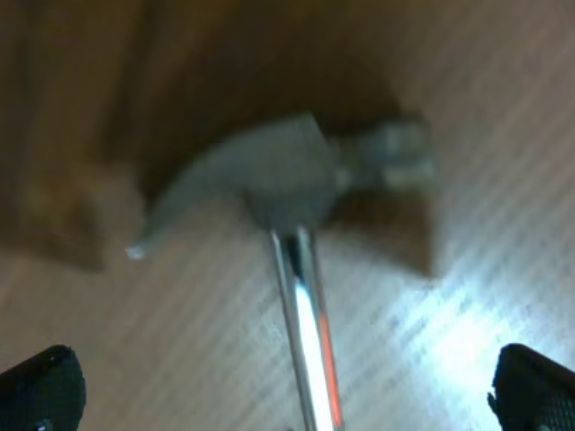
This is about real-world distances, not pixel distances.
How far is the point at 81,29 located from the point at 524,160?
0.10 m

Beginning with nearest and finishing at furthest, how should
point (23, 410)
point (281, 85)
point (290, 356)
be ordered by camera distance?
point (23, 410) < point (281, 85) < point (290, 356)

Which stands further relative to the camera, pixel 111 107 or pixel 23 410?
pixel 111 107

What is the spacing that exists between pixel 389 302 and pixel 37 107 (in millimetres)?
97

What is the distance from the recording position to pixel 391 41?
99mm

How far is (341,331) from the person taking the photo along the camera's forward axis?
0.12m

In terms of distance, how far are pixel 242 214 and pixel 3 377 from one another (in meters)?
0.06

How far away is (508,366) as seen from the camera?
0.09m

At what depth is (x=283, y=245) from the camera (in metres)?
0.11

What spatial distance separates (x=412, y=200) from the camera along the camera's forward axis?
0.11m

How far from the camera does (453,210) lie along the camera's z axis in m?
0.11

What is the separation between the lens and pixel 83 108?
4.11 inches

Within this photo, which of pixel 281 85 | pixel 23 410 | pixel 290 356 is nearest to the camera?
pixel 23 410

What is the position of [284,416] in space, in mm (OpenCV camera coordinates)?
(-1, 57, 130)

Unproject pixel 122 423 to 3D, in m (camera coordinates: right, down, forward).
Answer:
(-0.047, 0.060, 0.131)

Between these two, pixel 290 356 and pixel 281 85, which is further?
pixel 290 356

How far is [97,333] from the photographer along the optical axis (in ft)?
0.40

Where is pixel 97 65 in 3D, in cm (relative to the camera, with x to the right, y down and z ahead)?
(-4.2, -3.3, 10.2)

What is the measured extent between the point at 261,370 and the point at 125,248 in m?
0.05

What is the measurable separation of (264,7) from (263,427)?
110 millimetres

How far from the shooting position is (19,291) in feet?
0.39

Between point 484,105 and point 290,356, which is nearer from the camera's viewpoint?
point 484,105

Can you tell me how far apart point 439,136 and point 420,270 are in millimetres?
33
